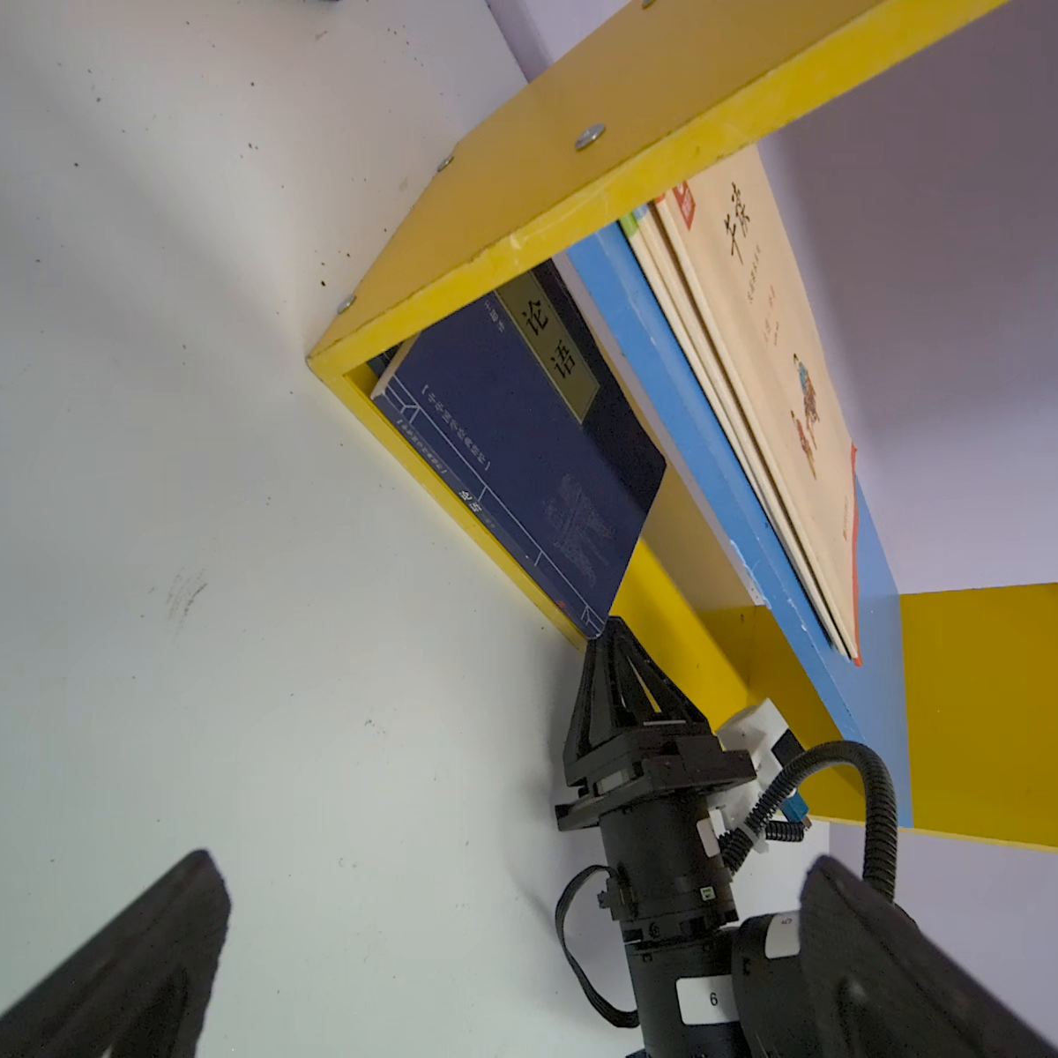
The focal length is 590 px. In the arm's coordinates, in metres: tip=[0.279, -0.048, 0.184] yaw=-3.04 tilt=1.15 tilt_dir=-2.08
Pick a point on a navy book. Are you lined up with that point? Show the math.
Navy book: at (498, 391)
Going straight down, the gripper lands at: (117, 835)
Offset right in the picture ≈ 0.119 m
Offset up in the picture ≈ 0.196 m
Picture right, in the arm's axes = (cos(yaw), sin(yaw)) = (cos(-3.04), sin(-3.04)) = (-0.995, -0.101)
Picture up, in the arm's axes = (-sin(yaw), cos(yaw)) = (0.101, -0.995)
Move = offset right * picture right + offset up * picture up = 0.119 * (-0.995, -0.101) + 0.196 * (0.101, -0.995) = (-0.099, -0.207) m
Goal = tip + move = (0.279, -0.048) + (-0.099, -0.207) = (0.180, -0.255) m
Length of the move = sqrt((-0.099)^2 + (-0.207)^2) = 0.229 m
Lined up (within 0.02 m)? 0.229 >= 0.02, so no
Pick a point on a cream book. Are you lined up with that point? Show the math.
Cream book: at (722, 222)
Going straight down, the gripper lands at: (117, 835)
Offset right in the picture ≈ 0.109 m
Offset up in the picture ≈ 0.212 m
Picture right, in the arm's axes = (cos(yaw), sin(yaw)) = (cos(-3.04), sin(-3.04)) = (-0.995, -0.101)
Picture up, in the arm's axes = (-sin(yaw), cos(yaw)) = (0.101, -0.995)
Move = offset right * picture right + offset up * picture up = 0.109 * (-0.995, -0.101) + 0.212 * (0.101, -0.995) = (-0.087, -0.222) m
Goal = tip + move = (0.279, -0.048) + (-0.087, -0.222) = (0.192, -0.270) m
Length of the move = sqrt((-0.087)^2 + (-0.222)^2) = 0.238 m
Lined up (within 0.02 m)? 0.238 >= 0.02, so no
